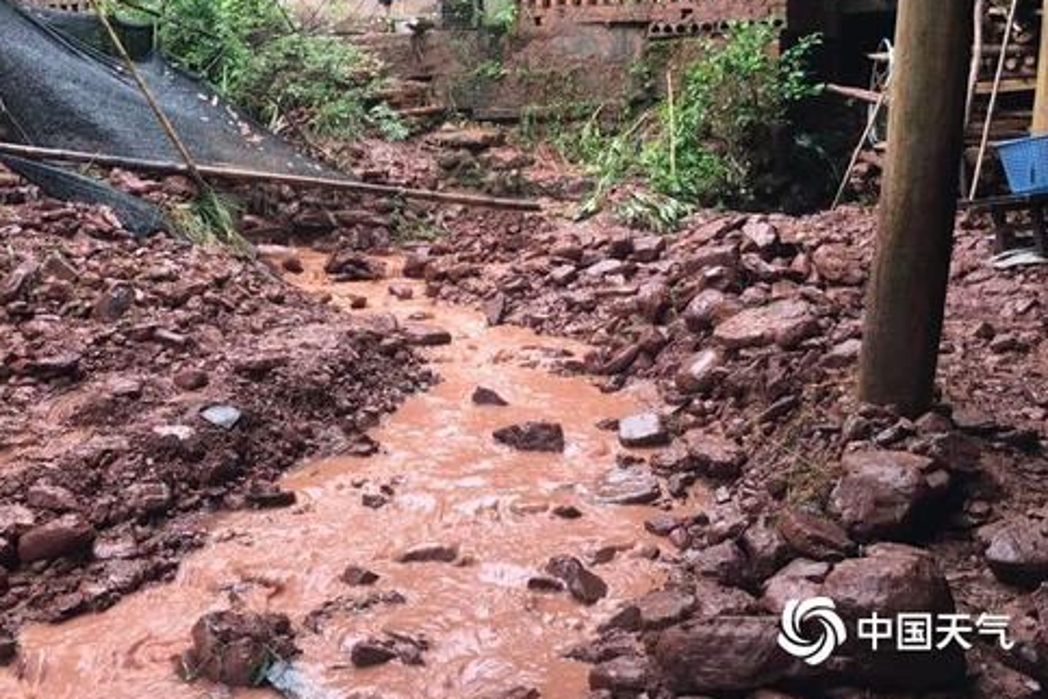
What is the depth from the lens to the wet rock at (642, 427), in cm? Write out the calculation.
Edge pixels: (617, 429), (668, 429)
Actual size across the line of sight ≈ 18.4 cm
Apparent size = 668 − 617 = 51 px
Focal length ≈ 1080 px
Depth = focal length × actual size ÷ apparent size = 1080 × 18.4 ÷ 51 = 389.6 cm
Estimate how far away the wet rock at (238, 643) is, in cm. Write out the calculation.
Edge pixels: (183, 653), (297, 652)
Actual size across the line of sight ≈ 26.2 cm
Apparent size = √((297 − 183)² + (653 − 652)²) = 114 px
Depth = focal length × actual size ÷ apparent size = 1080 × 26.2 ÷ 114 = 248.2 cm
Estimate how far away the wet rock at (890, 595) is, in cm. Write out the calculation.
Edge pixels: (895, 544), (896, 690)
Actual size across the line of sight ≈ 28.6 cm
Apparent size = √((896 − 895)² + (690 − 544)²) = 146 px
Depth = focal length × actual size ÷ apparent size = 1080 × 28.6 ÷ 146 = 211.6 cm
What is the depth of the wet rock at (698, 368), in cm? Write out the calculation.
Edge pixels: (676, 371), (720, 371)
Actual size across the line of sight ≈ 16.9 cm
Apparent size = 720 − 676 = 44 px
Depth = focal length × actual size ÷ apparent size = 1080 × 16.9 ÷ 44 = 414.8 cm
